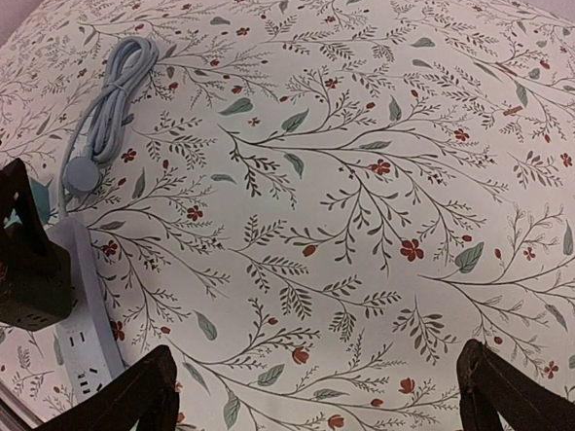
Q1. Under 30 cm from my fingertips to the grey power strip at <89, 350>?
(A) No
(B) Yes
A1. B

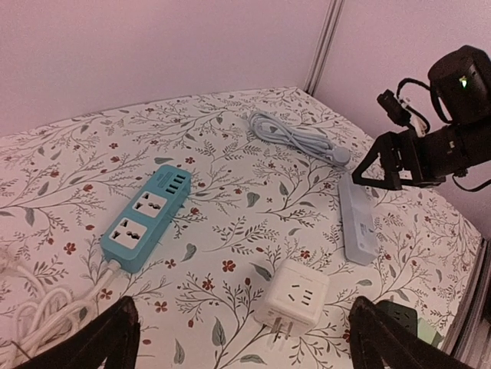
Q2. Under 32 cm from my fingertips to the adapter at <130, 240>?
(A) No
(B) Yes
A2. B

